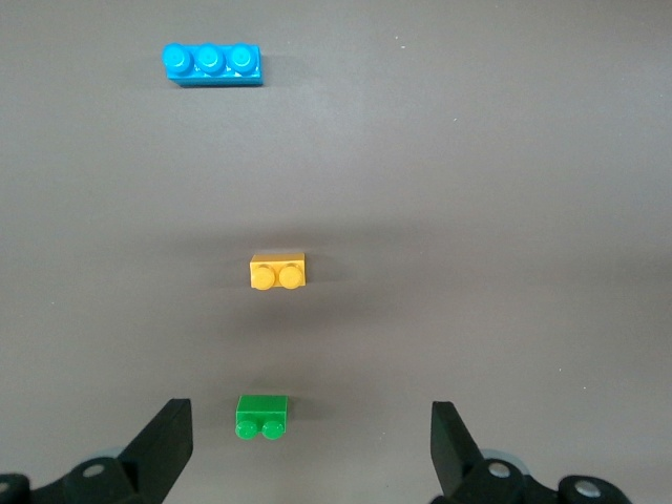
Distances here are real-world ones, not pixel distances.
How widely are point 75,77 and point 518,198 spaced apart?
53.3 cm

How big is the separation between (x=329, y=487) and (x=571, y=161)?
22.17 inches

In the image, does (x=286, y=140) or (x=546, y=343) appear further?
(x=546, y=343)

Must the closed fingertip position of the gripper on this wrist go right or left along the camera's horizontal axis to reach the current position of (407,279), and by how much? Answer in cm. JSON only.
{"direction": "right", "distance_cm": 9.9}

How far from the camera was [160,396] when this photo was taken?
0.536 metres

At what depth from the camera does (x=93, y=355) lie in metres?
0.513

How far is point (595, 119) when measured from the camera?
0.500 m

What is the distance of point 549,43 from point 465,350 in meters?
0.396

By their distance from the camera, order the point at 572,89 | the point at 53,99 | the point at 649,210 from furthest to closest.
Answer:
1. the point at 649,210
2. the point at 572,89
3. the point at 53,99

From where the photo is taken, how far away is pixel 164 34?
1.422 ft

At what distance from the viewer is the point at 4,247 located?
1.544 feet

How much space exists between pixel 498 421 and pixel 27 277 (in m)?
0.654

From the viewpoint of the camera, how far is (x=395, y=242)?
51.4 centimetres

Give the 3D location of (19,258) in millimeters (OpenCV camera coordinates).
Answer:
(-377, 3, 475)

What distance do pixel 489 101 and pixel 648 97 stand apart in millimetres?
204

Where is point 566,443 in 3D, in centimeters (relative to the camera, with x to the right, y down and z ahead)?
(34.8, 28.7, 61.7)

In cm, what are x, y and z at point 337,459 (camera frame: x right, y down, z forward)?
(-0.2, 29.4, 58.7)

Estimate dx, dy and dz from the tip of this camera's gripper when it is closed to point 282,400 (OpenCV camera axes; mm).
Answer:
(-65, 130, 377)

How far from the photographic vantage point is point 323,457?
58.3 cm

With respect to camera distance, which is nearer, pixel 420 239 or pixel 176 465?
pixel 176 465

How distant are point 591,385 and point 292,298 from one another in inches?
18.08

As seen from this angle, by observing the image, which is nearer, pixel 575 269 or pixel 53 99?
pixel 53 99

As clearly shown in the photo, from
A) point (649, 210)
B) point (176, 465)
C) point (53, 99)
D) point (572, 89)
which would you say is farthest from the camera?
point (649, 210)

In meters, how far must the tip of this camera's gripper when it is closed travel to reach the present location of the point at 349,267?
0.357

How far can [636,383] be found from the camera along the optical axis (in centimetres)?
60.2

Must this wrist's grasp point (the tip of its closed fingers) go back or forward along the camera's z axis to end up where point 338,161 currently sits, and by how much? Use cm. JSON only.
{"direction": "forward", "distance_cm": 32.0}

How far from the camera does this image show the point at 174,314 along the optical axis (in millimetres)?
510
